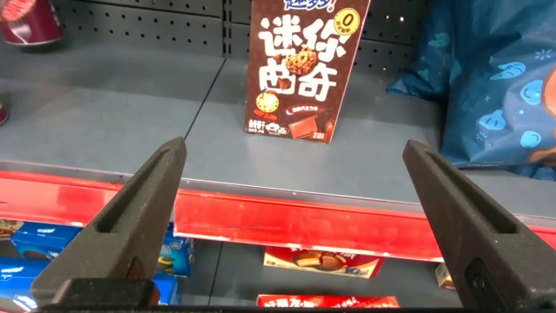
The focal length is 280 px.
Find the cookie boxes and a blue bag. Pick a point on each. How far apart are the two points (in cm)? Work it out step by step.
Cookie boxes: pixel (299, 70), depth ~ 24.3 cm
Blue bag: pixel (503, 87), depth ~ 24.5 cm
Gap in the image plane ~ 17.9 cm
Depth gap = 24.5 - 24.3 = 0.2 cm
Straight-line distance = sqrt(gap in the image plane**2 + depth gap**2) = sqrt(17.9**2 + 0.2**2) = 17.9 cm
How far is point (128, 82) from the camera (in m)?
0.34
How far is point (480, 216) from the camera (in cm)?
8.2
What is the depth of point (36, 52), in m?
0.38
